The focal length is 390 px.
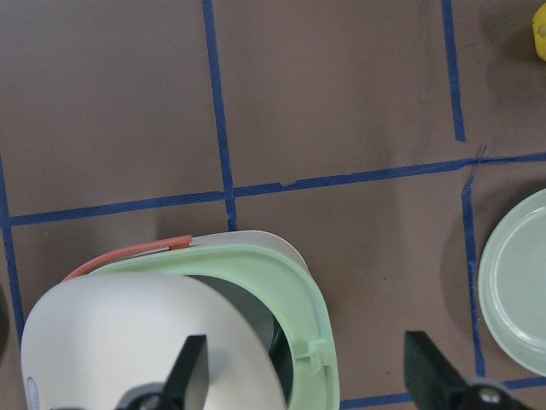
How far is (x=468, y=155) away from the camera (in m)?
0.410

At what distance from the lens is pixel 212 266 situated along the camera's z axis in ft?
0.838

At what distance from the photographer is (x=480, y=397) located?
105 mm

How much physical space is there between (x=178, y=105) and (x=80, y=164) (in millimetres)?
121

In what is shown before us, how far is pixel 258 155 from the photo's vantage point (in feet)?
1.355

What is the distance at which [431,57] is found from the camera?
0.406m

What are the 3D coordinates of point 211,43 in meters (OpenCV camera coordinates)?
(-0.069, -0.164, 0.408)

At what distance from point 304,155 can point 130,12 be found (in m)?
0.234

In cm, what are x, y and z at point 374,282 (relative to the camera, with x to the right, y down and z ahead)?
(10.1, 8.4, 41.6)

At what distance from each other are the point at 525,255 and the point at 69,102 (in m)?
0.500

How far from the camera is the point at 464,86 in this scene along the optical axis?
0.407 meters

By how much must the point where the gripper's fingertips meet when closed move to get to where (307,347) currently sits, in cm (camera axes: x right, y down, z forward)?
(0.8, 3.1, 8.8)

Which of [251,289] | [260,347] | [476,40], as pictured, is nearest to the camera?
[260,347]

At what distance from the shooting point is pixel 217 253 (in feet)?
0.841

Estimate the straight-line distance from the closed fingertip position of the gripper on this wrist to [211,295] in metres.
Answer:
0.073

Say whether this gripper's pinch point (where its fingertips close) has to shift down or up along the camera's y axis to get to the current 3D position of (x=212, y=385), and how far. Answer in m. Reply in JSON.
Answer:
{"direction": "down", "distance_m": 0.025}

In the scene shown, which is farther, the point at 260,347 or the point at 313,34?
the point at 313,34

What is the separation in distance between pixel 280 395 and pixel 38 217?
1.146 feet

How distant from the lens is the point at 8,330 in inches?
16.81

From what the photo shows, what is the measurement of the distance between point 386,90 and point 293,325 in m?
0.271

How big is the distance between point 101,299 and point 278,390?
0.107 metres

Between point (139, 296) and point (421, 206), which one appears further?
point (421, 206)

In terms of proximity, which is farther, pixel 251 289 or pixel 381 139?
pixel 381 139

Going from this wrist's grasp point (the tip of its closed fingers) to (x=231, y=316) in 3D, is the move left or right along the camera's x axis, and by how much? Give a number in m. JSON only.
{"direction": "left", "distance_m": 0.035}

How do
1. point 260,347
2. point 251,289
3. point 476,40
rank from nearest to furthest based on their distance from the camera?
point 260,347, point 251,289, point 476,40

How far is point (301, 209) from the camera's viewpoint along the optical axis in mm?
415

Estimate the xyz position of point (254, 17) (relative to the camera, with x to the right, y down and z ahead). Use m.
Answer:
(-0.024, -0.191, 0.407)
